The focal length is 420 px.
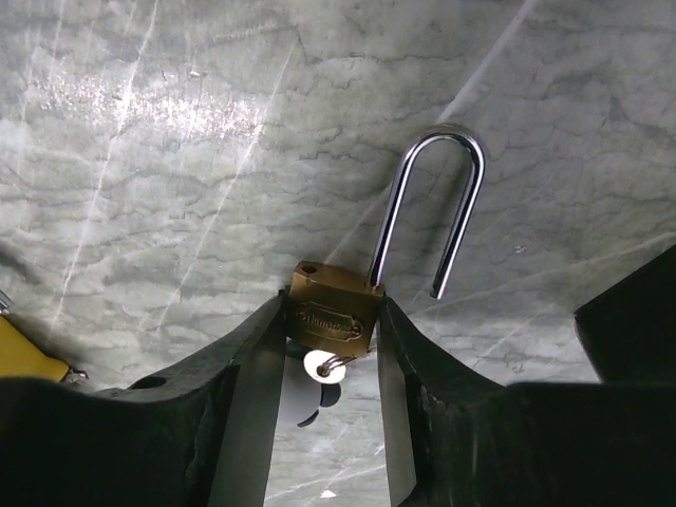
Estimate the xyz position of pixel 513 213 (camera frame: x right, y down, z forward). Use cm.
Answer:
(5.2, -1.2, 12.8)

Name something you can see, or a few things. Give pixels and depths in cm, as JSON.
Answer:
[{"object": "small brass padlock", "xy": [336, 316], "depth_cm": 13.6}, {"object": "silver key", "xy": [321, 367], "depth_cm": 15.0}]

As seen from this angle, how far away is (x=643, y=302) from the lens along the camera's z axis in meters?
0.132

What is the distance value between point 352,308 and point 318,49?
77mm

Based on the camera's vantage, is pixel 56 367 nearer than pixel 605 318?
No

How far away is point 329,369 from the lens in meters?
0.151

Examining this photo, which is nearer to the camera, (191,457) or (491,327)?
(191,457)

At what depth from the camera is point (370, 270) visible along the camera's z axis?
13.9cm

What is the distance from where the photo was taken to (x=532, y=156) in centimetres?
11.7

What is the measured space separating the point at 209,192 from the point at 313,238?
3.5cm

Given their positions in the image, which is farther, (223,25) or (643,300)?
(643,300)

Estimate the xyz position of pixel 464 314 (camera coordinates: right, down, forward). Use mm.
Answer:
(43, 23, 152)

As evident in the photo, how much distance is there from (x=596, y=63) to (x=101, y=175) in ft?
0.460

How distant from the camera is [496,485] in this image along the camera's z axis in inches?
1.14

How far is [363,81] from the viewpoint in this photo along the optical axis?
0.352ft

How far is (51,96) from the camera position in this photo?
11.1cm

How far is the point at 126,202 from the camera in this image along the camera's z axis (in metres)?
0.130

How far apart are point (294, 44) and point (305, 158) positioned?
30mm
